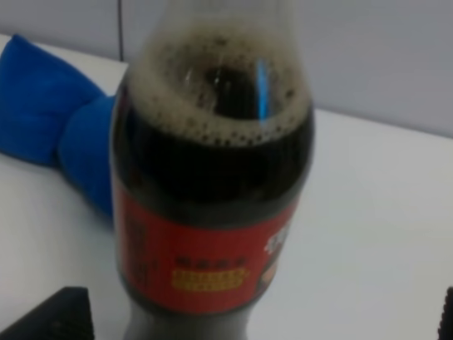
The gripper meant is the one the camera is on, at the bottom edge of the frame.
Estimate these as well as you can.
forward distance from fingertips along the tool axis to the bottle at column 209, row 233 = 0.027 m
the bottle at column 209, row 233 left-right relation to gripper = left
